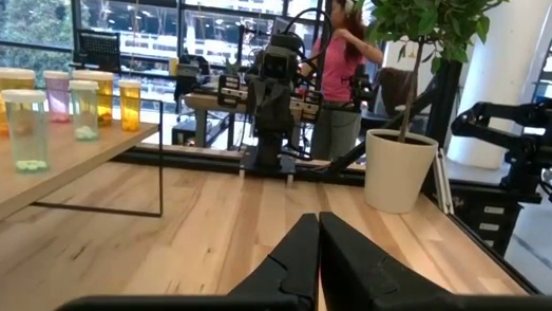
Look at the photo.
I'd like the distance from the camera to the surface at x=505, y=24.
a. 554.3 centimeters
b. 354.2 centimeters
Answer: b
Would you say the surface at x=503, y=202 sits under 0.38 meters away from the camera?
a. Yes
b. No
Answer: b
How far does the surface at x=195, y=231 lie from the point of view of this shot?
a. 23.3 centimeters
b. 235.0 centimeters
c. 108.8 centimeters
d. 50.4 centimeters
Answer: d
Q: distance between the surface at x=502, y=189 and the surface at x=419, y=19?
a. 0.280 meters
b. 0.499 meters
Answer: b
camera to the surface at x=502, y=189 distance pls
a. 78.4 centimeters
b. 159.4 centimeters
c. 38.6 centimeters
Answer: a
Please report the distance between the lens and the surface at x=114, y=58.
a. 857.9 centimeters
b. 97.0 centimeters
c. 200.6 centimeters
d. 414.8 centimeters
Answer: d
